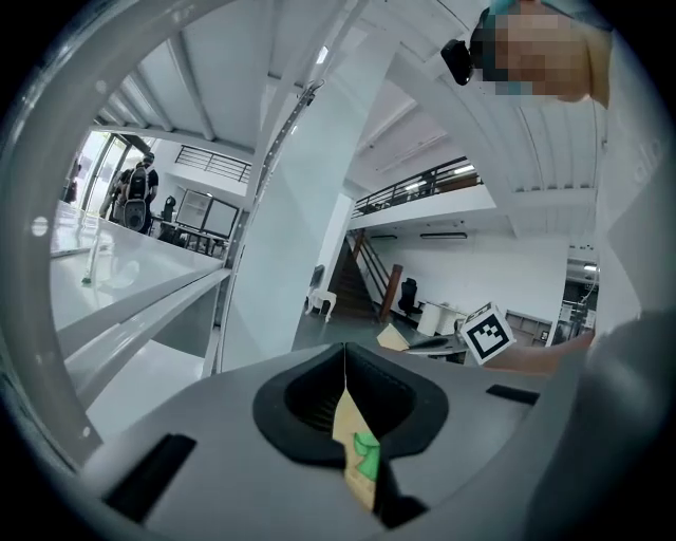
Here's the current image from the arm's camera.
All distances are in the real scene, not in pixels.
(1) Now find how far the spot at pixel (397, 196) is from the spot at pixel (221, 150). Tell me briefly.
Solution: It's about 4.41 metres.
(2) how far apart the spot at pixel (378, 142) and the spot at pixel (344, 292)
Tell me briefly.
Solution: About 4.96 metres apart.
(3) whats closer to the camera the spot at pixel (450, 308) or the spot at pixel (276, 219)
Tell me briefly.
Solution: The spot at pixel (276, 219) sits closer.
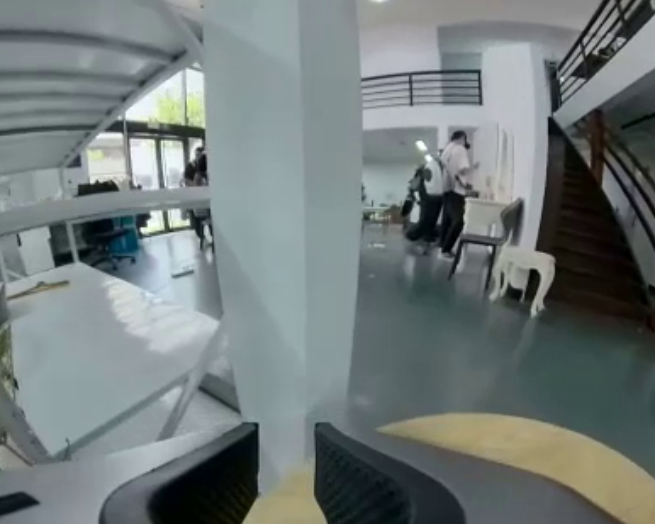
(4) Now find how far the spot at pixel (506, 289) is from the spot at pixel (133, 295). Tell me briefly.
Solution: It's about 2.58 metres.
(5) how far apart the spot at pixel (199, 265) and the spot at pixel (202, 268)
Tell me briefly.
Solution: About 0.18 metres apart.
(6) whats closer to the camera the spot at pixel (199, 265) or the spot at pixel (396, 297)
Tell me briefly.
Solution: The spot at pixel (396, 297) sits closer.
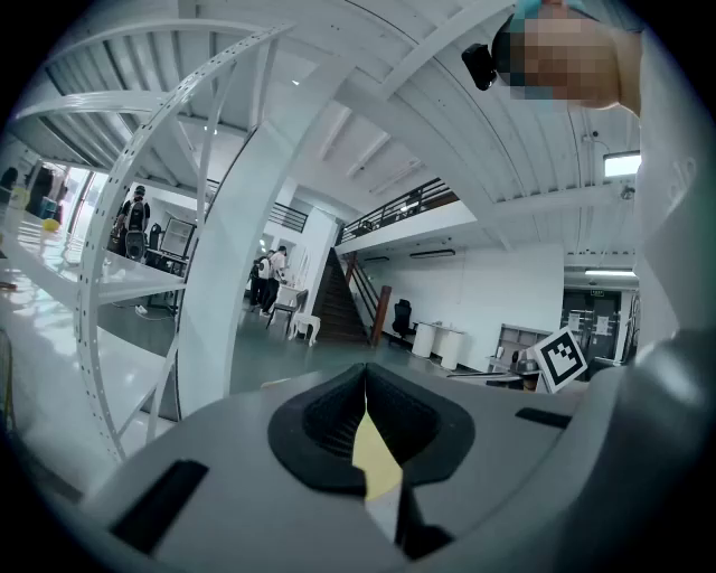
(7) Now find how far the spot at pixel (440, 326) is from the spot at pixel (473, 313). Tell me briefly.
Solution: It's about 0.71 metres.
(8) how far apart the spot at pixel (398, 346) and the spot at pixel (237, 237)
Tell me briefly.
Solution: About 3.93 metres apart.
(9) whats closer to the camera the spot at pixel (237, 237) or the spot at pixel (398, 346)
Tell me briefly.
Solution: The spot at pixel (237, 237) sits closer.
